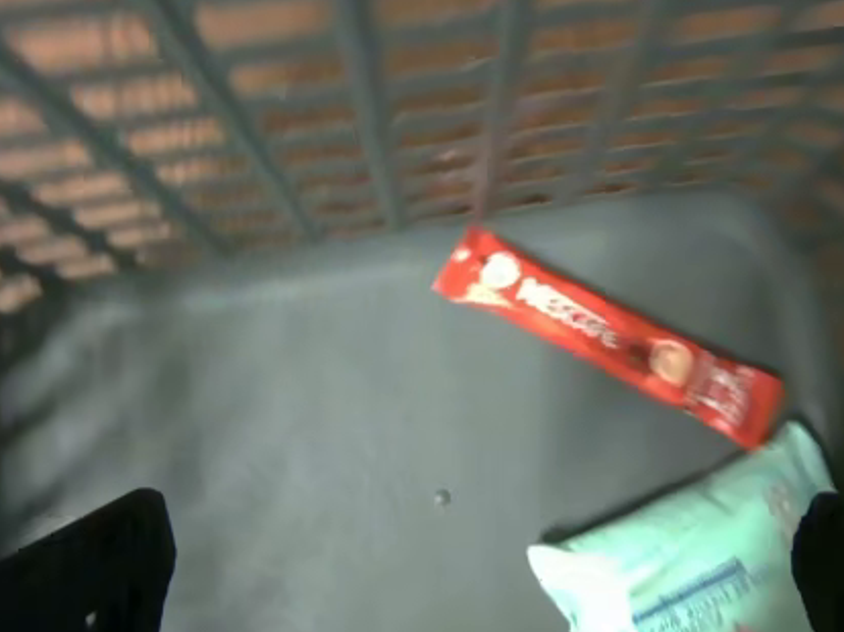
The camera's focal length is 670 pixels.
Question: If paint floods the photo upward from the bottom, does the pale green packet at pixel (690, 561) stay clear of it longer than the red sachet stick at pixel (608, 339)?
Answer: no

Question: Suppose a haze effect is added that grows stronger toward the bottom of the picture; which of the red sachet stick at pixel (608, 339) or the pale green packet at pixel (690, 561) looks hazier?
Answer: the pale green packet

